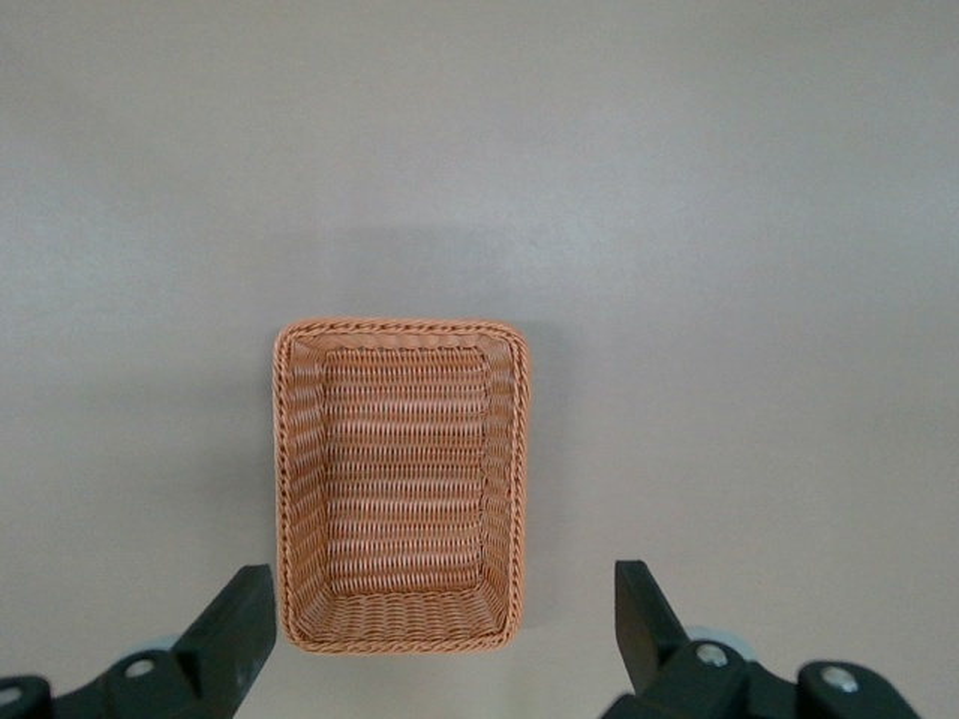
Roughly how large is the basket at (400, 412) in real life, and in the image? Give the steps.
True size ≈ 33.4 cm
Edges: (401, 319), (401, 652)
Size in pixels = 652 − 319 = 333 px
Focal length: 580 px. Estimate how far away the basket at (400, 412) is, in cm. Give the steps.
Distance = focal length × true size ÷ size in pixels = 580 × 33.4 ÷ 333 = 58.2 cm
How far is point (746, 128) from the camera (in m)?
0.598
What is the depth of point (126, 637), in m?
0.635
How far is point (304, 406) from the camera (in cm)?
58.7
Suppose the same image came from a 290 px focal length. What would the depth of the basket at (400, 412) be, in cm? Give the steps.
Distance = focal length × true size ÷ size in pixels = 290 × 33.4 ÷ 333 = 29.1 cm
